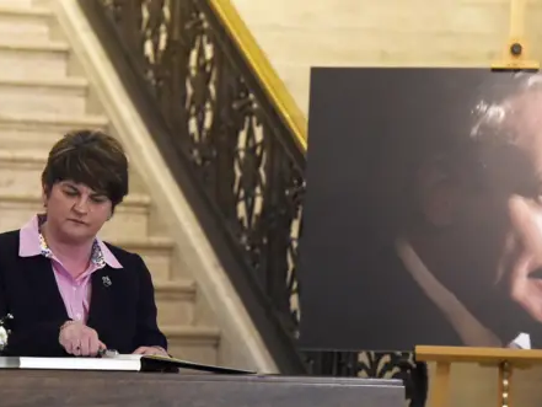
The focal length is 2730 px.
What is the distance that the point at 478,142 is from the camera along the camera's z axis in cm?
949

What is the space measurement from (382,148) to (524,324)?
31.4 inches

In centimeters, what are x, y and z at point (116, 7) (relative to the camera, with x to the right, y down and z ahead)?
(-84, -106, 1478)

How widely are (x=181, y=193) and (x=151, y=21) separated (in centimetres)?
157

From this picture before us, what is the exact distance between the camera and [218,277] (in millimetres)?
12124

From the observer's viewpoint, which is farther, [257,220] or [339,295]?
[257,220]

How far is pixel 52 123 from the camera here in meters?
13.8

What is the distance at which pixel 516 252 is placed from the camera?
934 cm

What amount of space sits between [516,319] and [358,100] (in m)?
0.97

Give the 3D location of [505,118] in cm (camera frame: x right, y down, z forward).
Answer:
(82, -29, 951)

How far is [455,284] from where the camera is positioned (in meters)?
9.26

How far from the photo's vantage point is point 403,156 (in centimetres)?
948

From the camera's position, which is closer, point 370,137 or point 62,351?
point 62,351

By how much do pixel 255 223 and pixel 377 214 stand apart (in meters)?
2.69

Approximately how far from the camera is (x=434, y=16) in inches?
654

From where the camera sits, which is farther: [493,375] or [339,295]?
[493,375]

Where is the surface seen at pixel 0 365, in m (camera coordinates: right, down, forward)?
(-0.54, 0.32, 5.41)

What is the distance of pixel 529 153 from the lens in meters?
9.45

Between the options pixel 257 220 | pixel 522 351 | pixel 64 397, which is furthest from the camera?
pixel 257 220

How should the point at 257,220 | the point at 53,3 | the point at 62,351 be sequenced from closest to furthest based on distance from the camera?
the point at 62,351 → the point at 257,220 → the point at 53,3

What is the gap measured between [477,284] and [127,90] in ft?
16.9

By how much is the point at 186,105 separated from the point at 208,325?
182cm

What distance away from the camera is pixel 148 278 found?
25.5 feet
